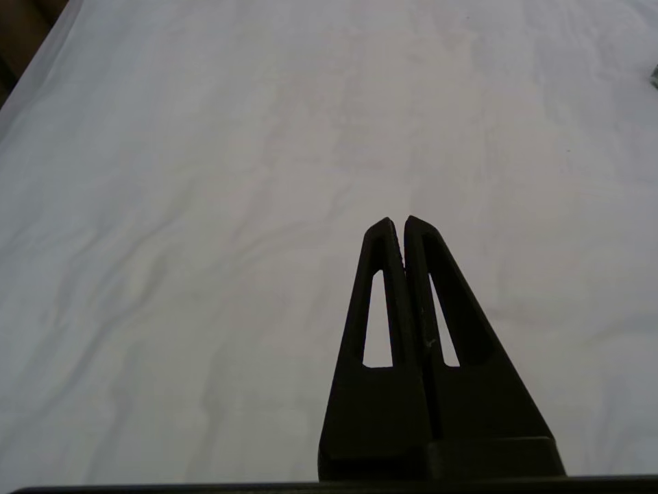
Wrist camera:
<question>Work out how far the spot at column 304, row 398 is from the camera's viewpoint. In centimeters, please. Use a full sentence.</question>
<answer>In camera coordinates, the spot at column 304, row 398 has a depth of 28.7 cm.</answer>
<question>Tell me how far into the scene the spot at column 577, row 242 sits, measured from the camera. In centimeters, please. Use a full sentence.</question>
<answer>From where the picture was taken, the spot at column 577, row 242 is about 32.9 cm away.</answer>
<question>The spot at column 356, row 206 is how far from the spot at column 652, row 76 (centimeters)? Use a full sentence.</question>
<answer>Going straight from the spot at column 652, row 76 to the spot at column 356, row 206 covers 32.1 cm.</answer>
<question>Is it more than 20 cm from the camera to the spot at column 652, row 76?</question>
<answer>Yep</answer>
